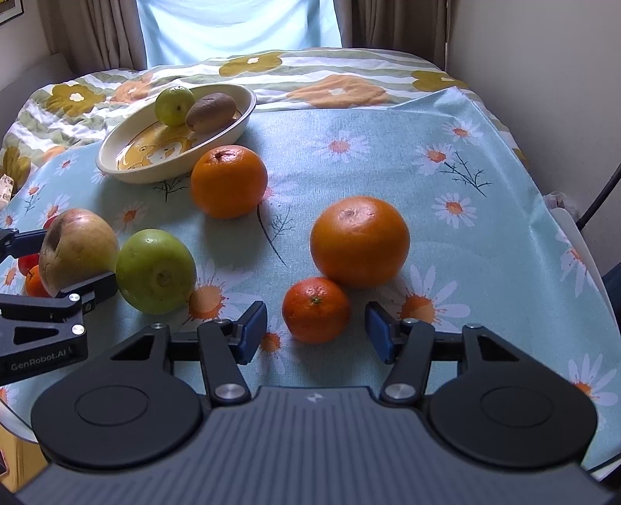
To protect a centred gripper from the small green fruit located at (174, 100), on which side should a bumper pad go, left or right?
left
If each object's y is its pixel distance from the top edge of the image, which is nearer zero, the large orange located at (359, 241) or the kiwi?
the kiwi
If this image were split down the middle into two tiles, which tile would hold the kiwi, right or left?
left
Tallying items from right to left across the image, does the large orange located at (359, 241) get tallied before the kiwi?
yes
To drag the small green fruit located at (174, 100) toward the centre of the photo, which way should it be pulled, right or left?
right
With y measured upward from the image's bottom edge, is the y of the kiwi less than the y of the large orange located at (359, 241)?
no
